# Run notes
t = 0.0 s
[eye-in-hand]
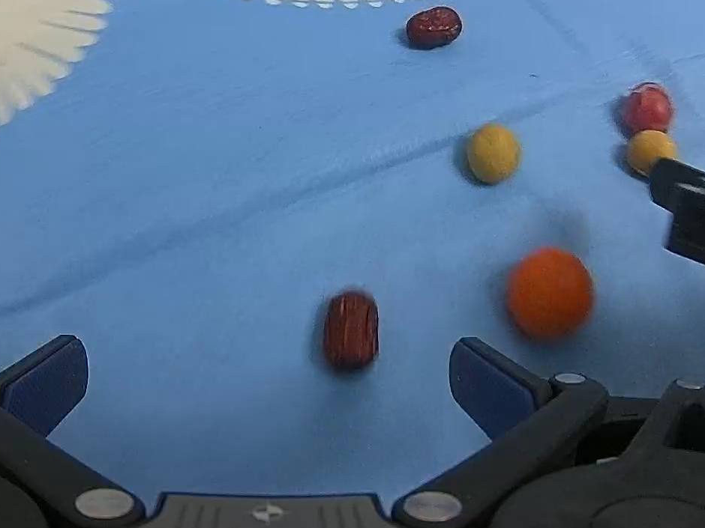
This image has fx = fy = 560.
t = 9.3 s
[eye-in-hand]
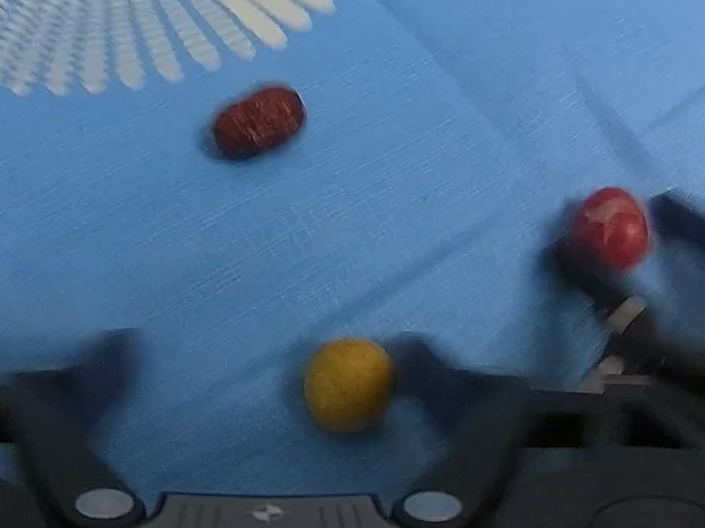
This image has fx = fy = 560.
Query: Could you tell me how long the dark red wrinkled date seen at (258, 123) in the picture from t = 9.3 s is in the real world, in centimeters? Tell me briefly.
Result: Probably 3.2 cm.
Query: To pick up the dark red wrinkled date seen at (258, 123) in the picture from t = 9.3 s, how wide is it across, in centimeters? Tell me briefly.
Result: I'd estimate 2.0 cm.
